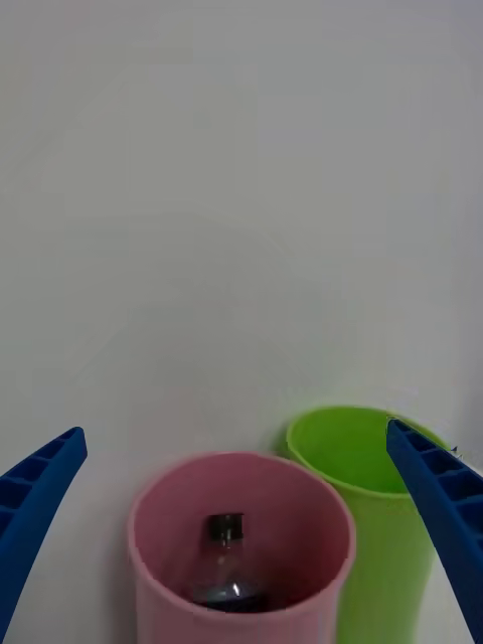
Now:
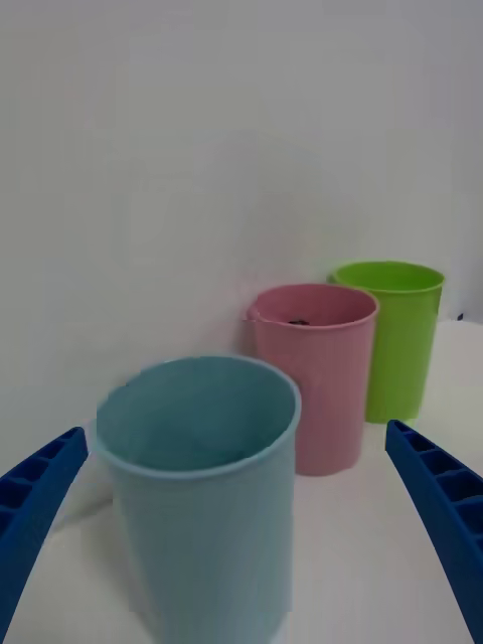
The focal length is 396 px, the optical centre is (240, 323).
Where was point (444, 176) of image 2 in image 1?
[441, 291]
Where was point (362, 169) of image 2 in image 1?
[338, 283]
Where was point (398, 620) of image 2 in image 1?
out of view
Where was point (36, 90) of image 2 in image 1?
out of view
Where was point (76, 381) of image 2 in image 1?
out of view
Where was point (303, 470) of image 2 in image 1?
out of view
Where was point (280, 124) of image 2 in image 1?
[212, 216]
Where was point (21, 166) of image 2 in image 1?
out of view
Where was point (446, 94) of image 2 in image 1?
[448, 194]
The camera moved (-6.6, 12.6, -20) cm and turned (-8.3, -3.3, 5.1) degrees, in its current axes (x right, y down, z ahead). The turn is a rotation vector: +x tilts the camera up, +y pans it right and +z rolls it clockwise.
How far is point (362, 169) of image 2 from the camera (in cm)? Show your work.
Match in image 1: (338, 283)
Lens distortion: small
With the camera's turn undone = (338, 283) rotated by (8.3, 3.3, -5.1) degrees = (359, 213)
Shift in y = 213 - 169 = 44 px
Pixels from centre = 213 - 323 = -110 px
Depth = (focal length * move down - pixels from centre * move ahead) / shift = (396 * 12.6 - (-110) * (-20)) / 44 = (4989.6 - 2200) / 44 = 2789.6 / 44 = 63.4 cm
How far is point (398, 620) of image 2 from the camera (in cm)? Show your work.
Match in image 1: out of view, so can't triangulate
Depth ≈ 36.3 cm
